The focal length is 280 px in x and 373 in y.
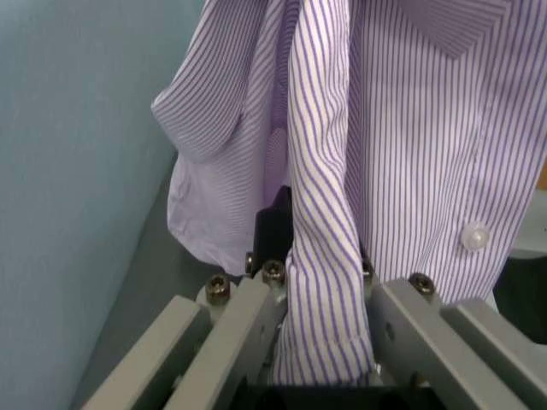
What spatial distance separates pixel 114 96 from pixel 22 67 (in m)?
0.157

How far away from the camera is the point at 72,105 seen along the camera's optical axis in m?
0.446

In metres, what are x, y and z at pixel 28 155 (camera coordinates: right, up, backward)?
(-0.342, 0.055, -0.387)

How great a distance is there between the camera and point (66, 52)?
0.432 m

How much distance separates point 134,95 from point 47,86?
18.2 centimetres

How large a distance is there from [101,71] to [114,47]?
50mm

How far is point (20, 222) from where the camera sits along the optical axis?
38.2 cm

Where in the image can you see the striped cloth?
[411, 127]

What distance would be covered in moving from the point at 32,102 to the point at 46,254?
0.548 feet

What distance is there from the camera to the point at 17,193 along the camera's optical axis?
37.6 cm

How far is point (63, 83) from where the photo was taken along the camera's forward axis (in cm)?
43.0

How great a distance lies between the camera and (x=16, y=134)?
14.65 inches

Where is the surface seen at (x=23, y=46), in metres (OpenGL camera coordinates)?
(-0.339, 0.164, -0.377)

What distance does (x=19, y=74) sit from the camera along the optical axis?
371 mm

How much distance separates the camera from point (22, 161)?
0.381 meters
